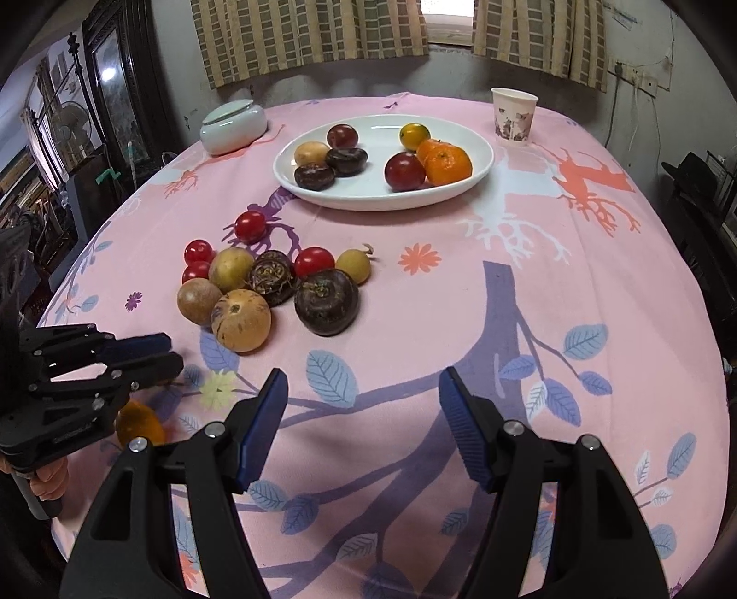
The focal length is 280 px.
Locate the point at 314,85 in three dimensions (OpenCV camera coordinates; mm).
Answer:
(-204, -868, 882)

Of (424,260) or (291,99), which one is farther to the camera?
(291,99)

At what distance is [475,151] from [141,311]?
41.5 cm

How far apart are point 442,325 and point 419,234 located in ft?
0.295

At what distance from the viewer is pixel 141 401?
16.3 cm

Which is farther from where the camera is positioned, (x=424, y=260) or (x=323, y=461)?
(x=424, y=260)

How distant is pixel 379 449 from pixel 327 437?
3.0cm

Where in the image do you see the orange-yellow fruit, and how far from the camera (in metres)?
(138,426), 0.123 metres

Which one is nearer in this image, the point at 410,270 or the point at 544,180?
the point at 410,270

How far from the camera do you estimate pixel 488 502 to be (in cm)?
10.9

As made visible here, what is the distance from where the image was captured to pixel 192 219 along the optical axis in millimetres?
304

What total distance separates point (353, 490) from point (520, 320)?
149mm

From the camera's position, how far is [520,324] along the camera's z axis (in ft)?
0.560

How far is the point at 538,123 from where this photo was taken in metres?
0.391

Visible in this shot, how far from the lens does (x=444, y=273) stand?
8.01 inches

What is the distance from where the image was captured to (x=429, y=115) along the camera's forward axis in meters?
0.408

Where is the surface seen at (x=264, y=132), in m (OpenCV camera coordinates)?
(-0.199, -0.333, 0.463)

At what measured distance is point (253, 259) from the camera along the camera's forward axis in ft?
0.728
